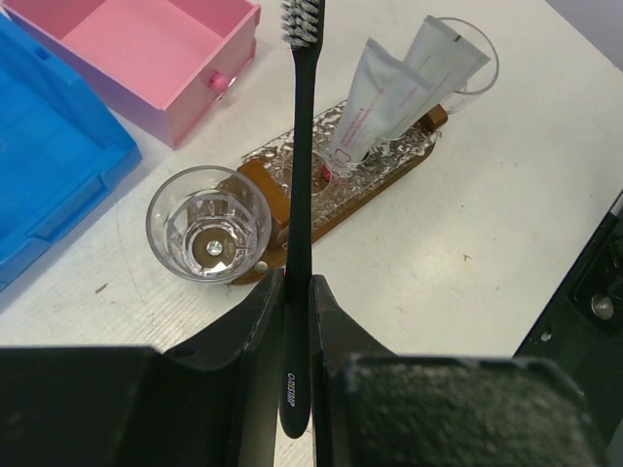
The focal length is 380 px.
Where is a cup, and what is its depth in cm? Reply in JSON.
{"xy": [208, 214], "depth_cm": 33.3}
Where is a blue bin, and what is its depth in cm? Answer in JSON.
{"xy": [68, 151], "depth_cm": 36.3}
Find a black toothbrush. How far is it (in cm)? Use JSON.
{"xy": [304, 18], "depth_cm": 10.2}
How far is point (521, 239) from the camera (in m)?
0.450
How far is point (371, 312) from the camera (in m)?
0.389
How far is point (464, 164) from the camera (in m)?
0.460
